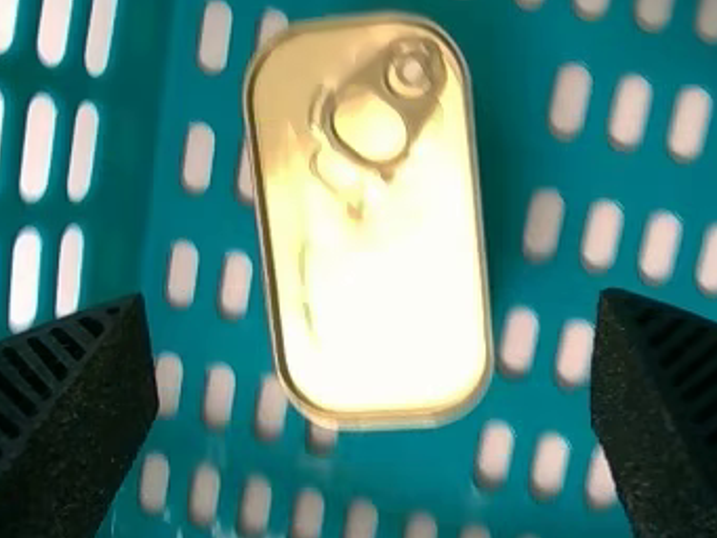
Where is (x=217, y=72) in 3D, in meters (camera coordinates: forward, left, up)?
(0.248, 0.041, 0.058)

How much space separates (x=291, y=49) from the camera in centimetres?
21.3

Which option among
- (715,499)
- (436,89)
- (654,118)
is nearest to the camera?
(715,499)

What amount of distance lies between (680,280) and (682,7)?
3.06 inches

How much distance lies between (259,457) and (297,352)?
56mm

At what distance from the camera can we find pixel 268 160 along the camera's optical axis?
217mm

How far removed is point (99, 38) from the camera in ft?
0.774

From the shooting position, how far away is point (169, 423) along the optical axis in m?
0.264

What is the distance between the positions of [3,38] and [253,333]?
4.12 inches

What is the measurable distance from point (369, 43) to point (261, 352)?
10.1 centimetres

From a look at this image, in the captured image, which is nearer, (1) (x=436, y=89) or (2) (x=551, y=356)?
(1) (x=436, y=89)

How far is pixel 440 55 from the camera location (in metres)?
0.204

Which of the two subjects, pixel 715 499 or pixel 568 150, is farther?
pixel 568 150

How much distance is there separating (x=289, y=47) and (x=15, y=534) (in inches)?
5.81

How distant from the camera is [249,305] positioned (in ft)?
0.837

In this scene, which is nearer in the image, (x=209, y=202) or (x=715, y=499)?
(x=715, y=499)

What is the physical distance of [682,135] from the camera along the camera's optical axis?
0.758ft

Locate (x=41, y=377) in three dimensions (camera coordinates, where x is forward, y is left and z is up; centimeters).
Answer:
(11.0, 4.1, -1.4)

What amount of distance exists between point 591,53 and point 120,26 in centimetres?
13.3

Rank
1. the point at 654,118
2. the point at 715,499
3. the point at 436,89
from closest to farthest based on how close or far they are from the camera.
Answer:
the point at 715,499 → the point at 436,89 → the point at 654,118

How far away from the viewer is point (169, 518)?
0.268 m

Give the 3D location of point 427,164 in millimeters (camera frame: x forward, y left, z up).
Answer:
(209, -18, 26)

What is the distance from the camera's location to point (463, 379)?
215mm
